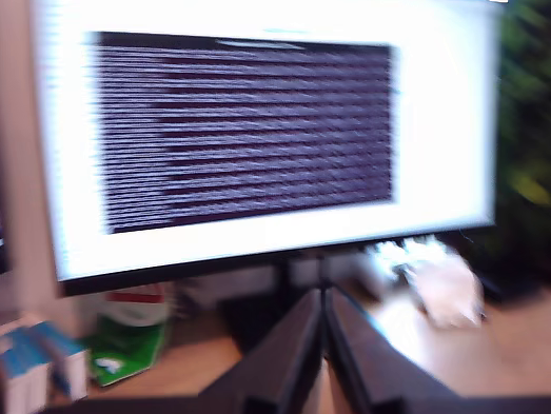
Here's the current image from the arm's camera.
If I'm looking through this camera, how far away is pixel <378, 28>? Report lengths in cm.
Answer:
56.4
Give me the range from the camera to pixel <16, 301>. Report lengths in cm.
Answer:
59.4
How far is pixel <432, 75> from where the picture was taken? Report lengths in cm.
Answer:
59.6
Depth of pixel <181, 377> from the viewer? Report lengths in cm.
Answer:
54.2
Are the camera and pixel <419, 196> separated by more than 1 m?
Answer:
no
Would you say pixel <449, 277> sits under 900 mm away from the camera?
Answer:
yes
